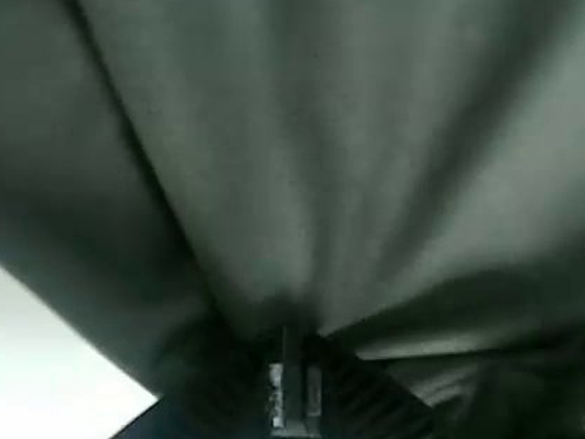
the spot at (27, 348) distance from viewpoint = 138 mm
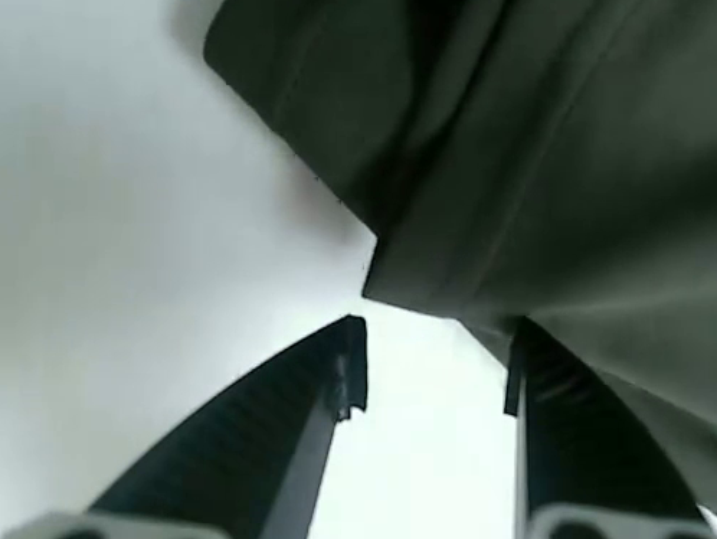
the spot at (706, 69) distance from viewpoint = 117 mm
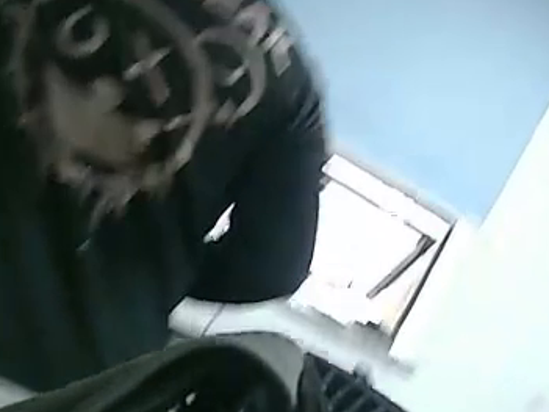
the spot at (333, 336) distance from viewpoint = 2825 mm
